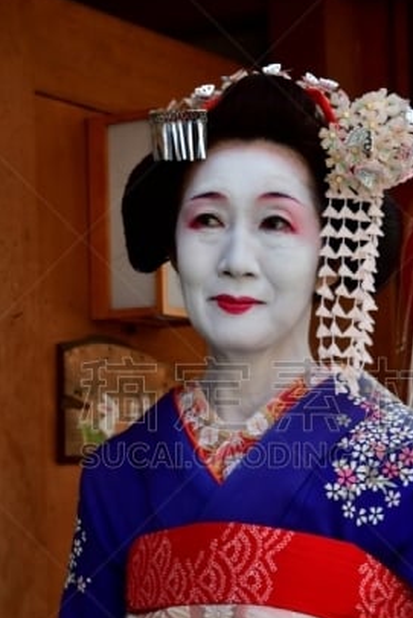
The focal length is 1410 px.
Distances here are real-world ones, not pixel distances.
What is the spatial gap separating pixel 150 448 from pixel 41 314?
144 cm

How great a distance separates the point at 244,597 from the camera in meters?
1.98

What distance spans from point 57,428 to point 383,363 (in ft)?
2.80

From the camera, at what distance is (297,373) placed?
2.21 m

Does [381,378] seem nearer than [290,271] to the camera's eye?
No

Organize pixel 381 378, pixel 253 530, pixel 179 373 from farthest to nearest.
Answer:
pixel 179 373
pixel 381 378
pixel 253 530

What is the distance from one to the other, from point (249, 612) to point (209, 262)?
21.4 inches

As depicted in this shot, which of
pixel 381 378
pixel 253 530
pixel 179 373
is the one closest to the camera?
pixel 253 530

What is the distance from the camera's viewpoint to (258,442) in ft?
6.95

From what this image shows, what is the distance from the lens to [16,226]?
3486mm

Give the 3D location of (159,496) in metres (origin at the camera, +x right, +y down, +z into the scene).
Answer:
(-0.07, 0.29, 2.14)

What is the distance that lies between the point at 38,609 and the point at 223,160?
165 centimetres

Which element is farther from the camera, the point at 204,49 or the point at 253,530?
the point at 204,49

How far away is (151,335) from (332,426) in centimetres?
192

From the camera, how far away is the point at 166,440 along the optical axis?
219cm

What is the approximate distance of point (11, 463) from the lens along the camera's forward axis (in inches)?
134

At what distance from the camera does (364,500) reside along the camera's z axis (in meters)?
2.03

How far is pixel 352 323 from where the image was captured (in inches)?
85.1

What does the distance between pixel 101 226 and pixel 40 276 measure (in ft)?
0.89

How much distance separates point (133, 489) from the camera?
7.24 ft

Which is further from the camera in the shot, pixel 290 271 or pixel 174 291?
pixel 174 291

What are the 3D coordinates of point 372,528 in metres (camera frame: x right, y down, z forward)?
(0.24, 0.32, 2.02)

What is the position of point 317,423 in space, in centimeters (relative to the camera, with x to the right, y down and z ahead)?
(17, 17, 212)
